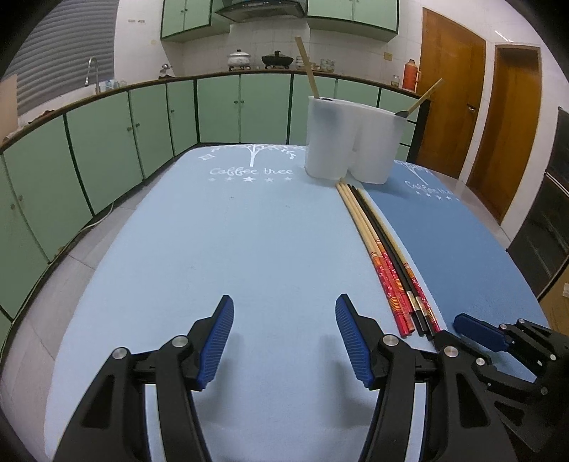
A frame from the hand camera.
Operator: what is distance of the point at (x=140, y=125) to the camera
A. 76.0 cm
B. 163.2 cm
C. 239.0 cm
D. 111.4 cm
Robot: D
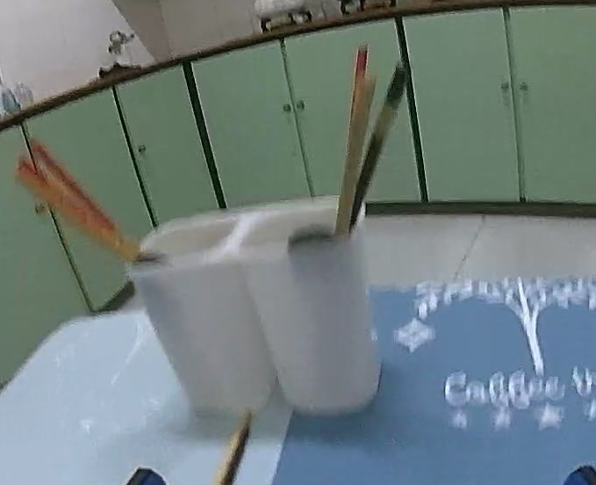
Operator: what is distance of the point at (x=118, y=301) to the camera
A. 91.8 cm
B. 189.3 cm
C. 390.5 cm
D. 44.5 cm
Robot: B
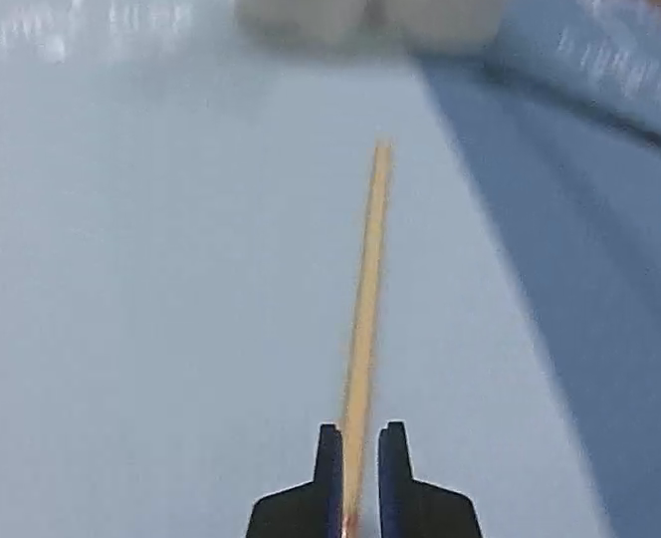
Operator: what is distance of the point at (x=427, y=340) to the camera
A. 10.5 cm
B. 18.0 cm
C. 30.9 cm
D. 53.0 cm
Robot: B
